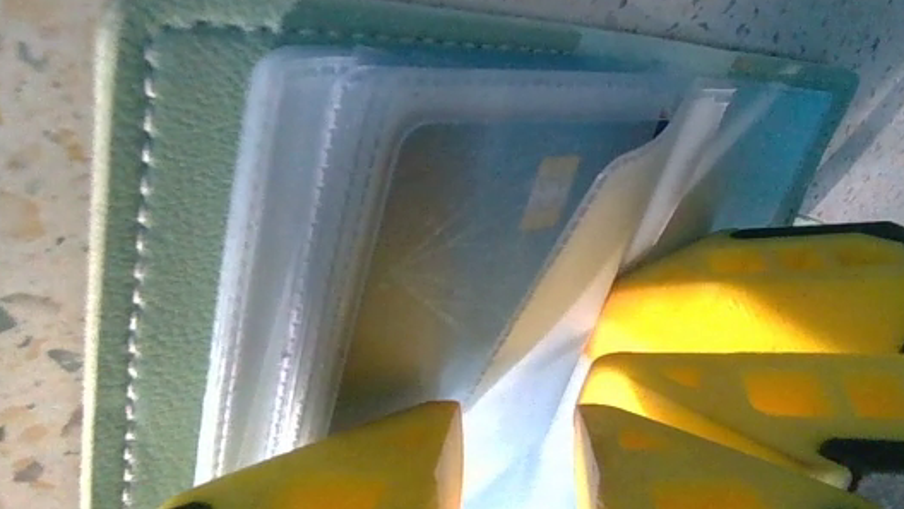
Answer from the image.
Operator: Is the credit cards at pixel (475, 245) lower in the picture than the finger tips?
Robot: No.
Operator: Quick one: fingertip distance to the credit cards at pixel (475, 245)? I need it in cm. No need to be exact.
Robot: I estimate 3 cm.
